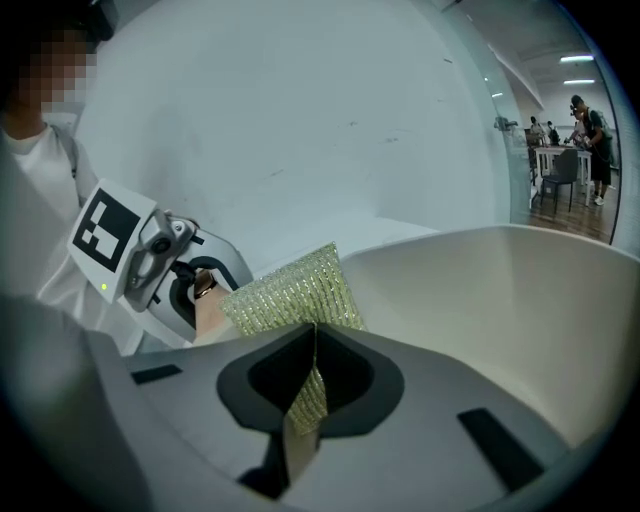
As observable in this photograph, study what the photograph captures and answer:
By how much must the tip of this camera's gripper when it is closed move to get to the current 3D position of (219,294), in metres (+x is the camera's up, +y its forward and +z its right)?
(0.007, 0.034, -0.099)

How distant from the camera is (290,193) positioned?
42.2cm

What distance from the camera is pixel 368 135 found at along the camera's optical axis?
39.7cm

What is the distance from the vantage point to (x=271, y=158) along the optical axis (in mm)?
380

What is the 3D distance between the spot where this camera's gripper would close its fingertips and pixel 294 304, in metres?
0.018

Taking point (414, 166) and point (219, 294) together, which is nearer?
point (219, 294)

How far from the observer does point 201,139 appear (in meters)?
0.317

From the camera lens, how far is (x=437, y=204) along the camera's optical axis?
1.699ft

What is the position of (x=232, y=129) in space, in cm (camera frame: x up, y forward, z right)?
(35.2, 32.9, -25.0)

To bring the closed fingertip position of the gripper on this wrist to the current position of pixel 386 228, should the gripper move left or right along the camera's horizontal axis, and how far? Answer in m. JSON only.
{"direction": "right", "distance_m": 0.189}

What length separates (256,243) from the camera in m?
0.452

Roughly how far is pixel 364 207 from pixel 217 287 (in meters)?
0.457

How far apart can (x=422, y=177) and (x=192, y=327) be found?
2.366ft

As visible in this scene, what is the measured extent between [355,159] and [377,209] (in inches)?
7.01

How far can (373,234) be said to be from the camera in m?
0.385

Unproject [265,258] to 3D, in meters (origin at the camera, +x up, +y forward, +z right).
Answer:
(-0.023, 0.472, -0.173)

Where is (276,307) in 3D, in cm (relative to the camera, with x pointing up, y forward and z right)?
(-4.2, 10.6, -3.2)

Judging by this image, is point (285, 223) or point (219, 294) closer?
point (219, 294)

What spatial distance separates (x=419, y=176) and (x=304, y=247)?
0.498 meters

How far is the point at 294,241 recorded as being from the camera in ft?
1.545

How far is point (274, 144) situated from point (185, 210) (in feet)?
1.124

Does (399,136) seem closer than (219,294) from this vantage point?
No

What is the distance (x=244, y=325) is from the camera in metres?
0.103

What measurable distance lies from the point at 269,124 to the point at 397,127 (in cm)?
41.9
